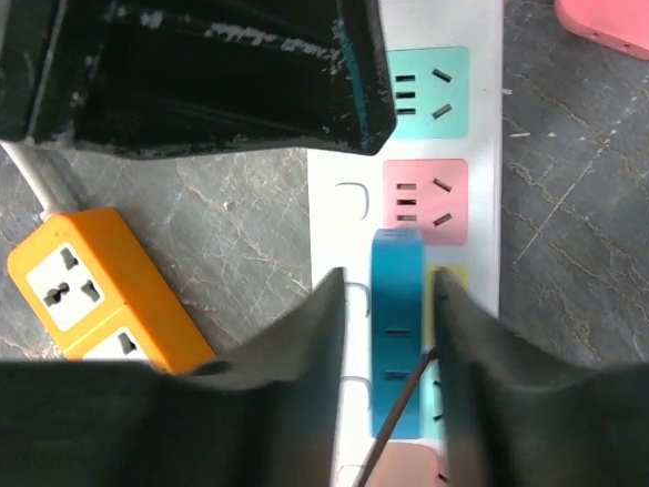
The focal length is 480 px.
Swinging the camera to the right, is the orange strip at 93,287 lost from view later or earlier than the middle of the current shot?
Earlier
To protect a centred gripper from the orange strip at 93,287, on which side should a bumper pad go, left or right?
Left
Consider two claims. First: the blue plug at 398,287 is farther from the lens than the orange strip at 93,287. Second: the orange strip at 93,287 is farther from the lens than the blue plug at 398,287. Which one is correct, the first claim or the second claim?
The second claim
